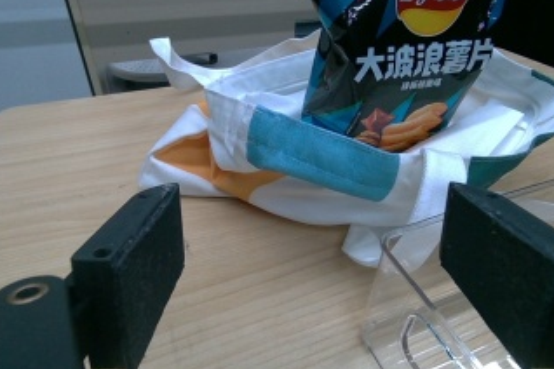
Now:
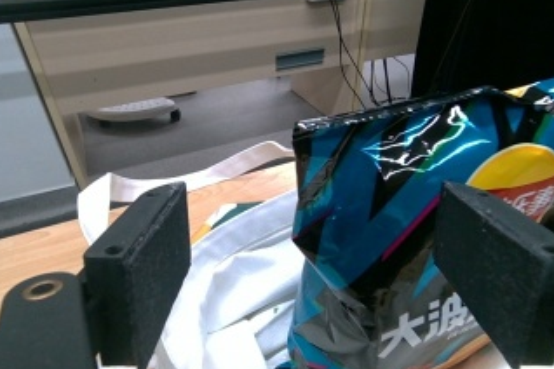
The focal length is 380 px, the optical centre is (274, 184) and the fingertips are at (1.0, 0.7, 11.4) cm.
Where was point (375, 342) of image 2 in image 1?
[352, 59]
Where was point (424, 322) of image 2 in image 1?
[384, 61]
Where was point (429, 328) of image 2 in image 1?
[387, 67]
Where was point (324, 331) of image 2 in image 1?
[322, 87]
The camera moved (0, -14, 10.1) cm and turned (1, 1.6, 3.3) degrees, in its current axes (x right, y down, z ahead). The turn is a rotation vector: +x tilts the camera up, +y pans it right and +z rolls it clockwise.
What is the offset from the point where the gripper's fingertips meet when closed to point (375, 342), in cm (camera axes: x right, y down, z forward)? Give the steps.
Same point in image 1: (352, 59)
Lens distortion: small
Without the rotation = (352, 59) rotated by (-1, -1.6, -3.3) degrees = (334, 63)
Shift in y = 63 - 342 = -279 px
Pixels from centre = 63 - 184 = -121 px
Depth = (focal length * move down - pixels from centre * move ahead) / shift = (380 * (-14) - (-121) * 10.1) / (-279) = (-5320 - (-1222.1)) / (-279) = -4097.9 / (-279) = 14.7 cm
Right of the camera = (x - centre x) * depth / focal length = (375 - 274) * 14.7 / 380 = 3.9 cm
Down from the camera = (y - centre y) * depth / focal length = (342 - 184) * 14.7 / 380 = 6.1 cm
Offset = (right, down, depth) - fingertips = (3.9, 6.1, 14.7) - (1.0, 0.7, 11.4) = (2.9, 5.4, 3.3) cm
Between the fingers? no
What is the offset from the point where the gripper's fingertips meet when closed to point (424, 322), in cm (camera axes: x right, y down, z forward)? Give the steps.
Same point in image 1: (384, 61)
Lens distortion: small
Without the rotation = (384, 61) rotated by (-1, -1.6, -3.3) degrees = (365, 63)
Shift in y = 63 - 322 = -259 px
Pixels from centre = 63 - 184 = -121 px
Depth = (focal length * move down - pixels from centre * move ahead) / shift = (380 * (-14) - (-121) * 10.1) / (-259) = (-5320 - (-1222.1)) / (-259) = -4097.9 / (-259) = 15.8 cm
Right of the camera = (x - centre x) * depth / focal length = (424 - 274) * 15.8 / 380 = 6.2 cm
Down from the camera = (y - centre y) * depth / focal length = (322 - 184) * 15.8 / 380 = 5.7 cm
Offset = (right, down, depth) - fingertips = (6.2, 5.7, 15.8) - (1.0, 0.7, 11.4) = (5.2, 5.0, 4.4) cm
Between the fingers? no
